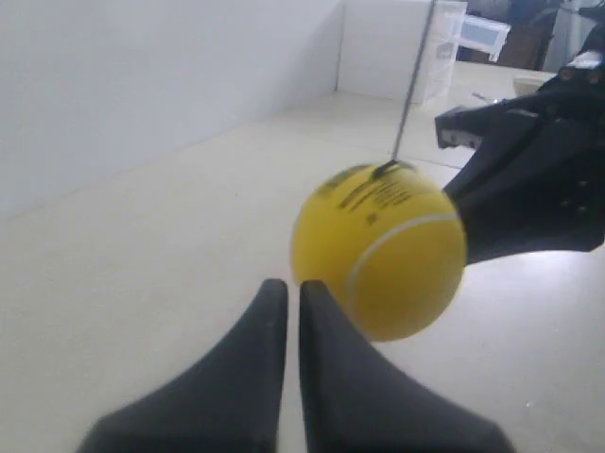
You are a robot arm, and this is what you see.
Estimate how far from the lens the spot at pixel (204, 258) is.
It's about 47.7 cm away.

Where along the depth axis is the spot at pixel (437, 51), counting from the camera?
It's roughly 117.8 cm from the lens.

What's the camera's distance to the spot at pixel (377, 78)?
It's 121.3 cm away.

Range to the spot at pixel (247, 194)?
62.1 cm or so.

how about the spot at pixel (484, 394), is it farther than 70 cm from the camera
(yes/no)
no

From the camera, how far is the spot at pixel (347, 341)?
Depth: 8.5 cm.

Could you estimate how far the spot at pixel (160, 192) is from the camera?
The camera is 61.5 cm from the spot at pixel (160, 192).

